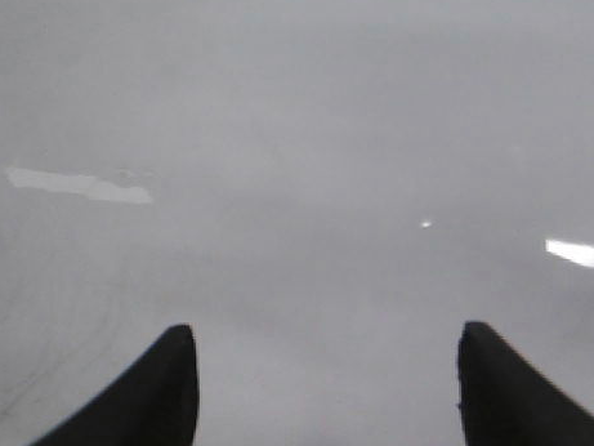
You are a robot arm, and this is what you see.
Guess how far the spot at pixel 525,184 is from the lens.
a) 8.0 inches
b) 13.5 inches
a
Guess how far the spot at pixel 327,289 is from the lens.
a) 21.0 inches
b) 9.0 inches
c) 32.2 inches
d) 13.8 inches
b
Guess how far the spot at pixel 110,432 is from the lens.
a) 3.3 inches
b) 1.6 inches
a
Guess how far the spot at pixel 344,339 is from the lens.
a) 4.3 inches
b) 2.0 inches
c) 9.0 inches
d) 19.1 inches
c
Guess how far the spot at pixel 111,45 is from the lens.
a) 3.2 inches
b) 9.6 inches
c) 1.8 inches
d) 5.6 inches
b
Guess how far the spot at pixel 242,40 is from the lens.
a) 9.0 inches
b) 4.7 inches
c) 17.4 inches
a
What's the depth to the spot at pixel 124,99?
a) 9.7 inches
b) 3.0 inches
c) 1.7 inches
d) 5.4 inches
a
